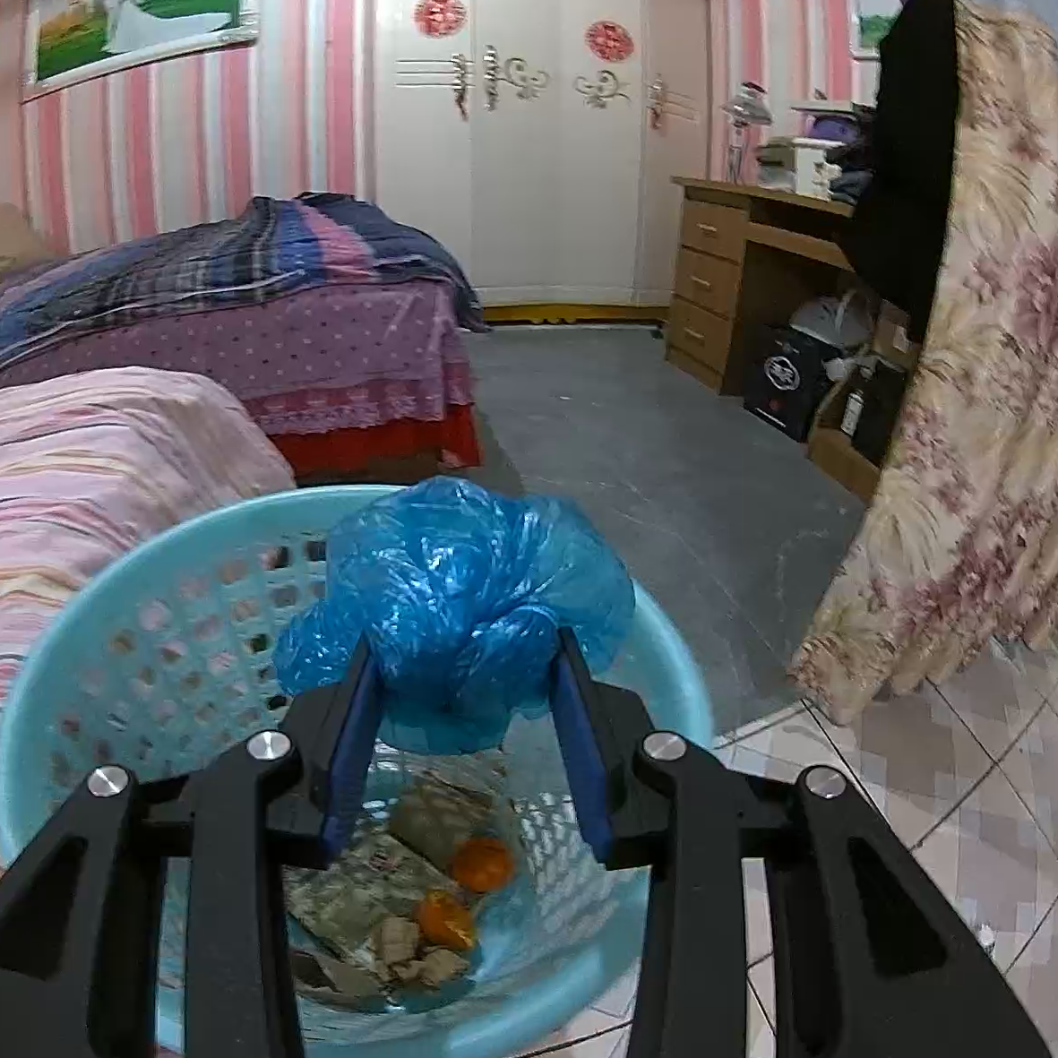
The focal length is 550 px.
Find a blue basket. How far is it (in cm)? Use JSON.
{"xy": [155, 672], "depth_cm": 22.5}
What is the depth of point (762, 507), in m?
1.18
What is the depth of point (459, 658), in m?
0.10
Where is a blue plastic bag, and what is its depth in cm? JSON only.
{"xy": [459, 583], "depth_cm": 11.2}
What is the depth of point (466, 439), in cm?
101.0
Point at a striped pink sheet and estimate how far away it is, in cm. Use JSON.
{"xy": [55, 519], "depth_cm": 25.4}
